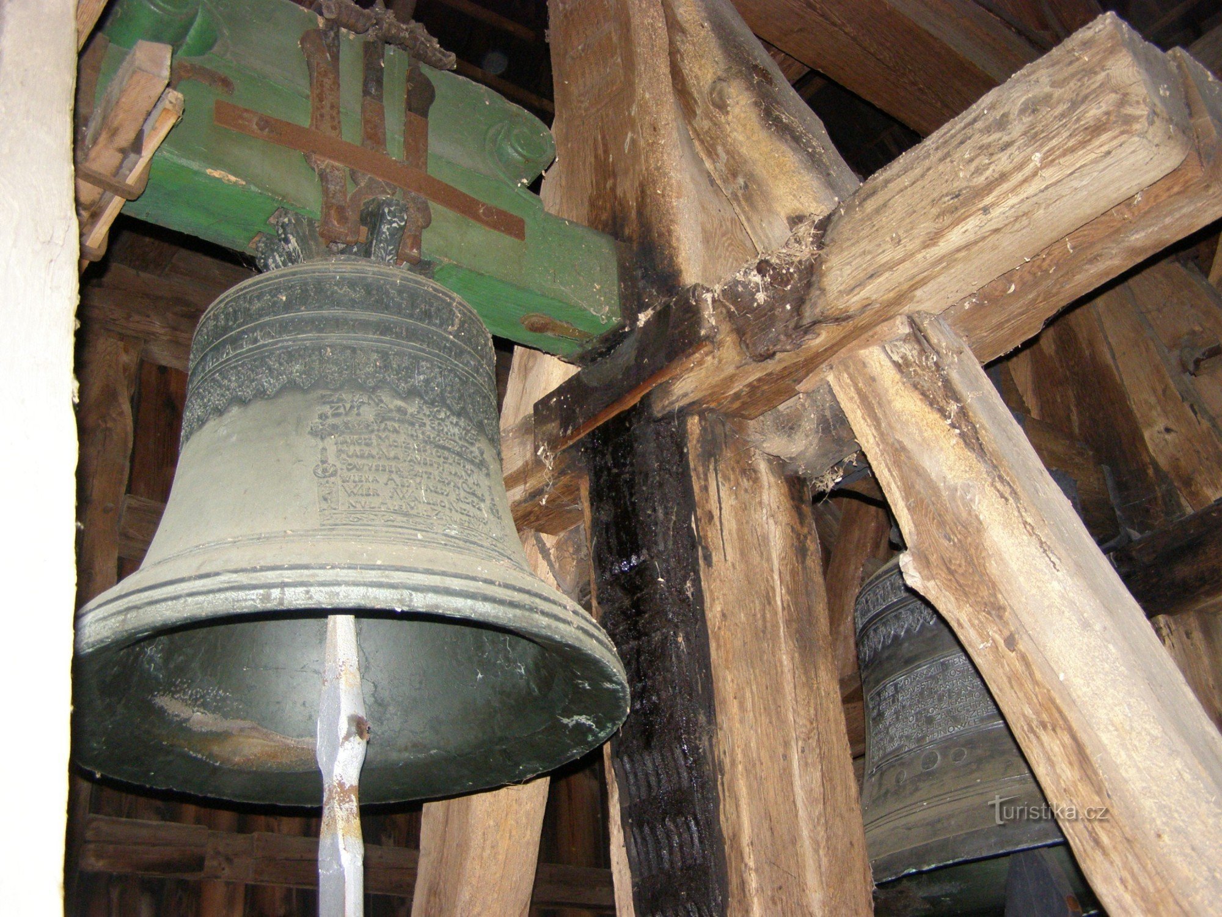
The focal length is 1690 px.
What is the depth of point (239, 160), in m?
3.04
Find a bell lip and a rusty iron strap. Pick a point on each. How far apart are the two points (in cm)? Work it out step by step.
Bell lip: pixel (381, 599), depth ≈ 254.2 cm
Rusty iron strap: pixel (366, 165), depth ≈ 316.7 cm
Offset in the image plane ≈ 77.0 cm
Depth offset = 316.7 - 254.2 = 62.5 cm
Straight-line distance = √(offset in the image plane² + depth offset²) = √(77.0² + 62.5²) = 99.2 cm
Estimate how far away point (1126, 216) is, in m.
2.78
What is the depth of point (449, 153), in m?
3.38
